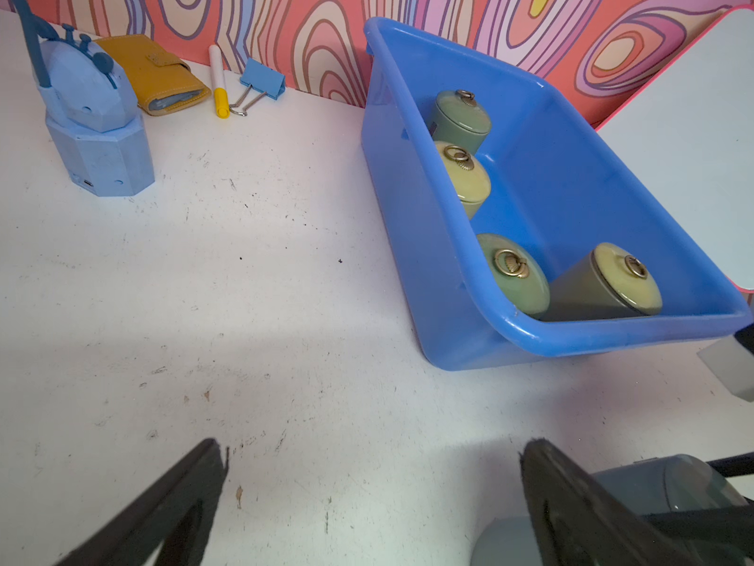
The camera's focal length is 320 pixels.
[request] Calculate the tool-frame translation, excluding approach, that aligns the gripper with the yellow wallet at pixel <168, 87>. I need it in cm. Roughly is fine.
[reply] 22 cm to the left, 11 cm up
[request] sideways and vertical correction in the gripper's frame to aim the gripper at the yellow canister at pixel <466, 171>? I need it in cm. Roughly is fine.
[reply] 9 cm to the right, 4 cm up
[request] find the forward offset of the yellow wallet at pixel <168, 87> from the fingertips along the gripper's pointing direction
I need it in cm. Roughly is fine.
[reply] about 33 cm
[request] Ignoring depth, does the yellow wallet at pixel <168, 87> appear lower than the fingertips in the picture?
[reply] no
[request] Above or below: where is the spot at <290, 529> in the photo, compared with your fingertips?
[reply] below
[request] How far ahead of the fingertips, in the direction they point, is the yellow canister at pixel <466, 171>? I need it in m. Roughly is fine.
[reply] about 0.25 m
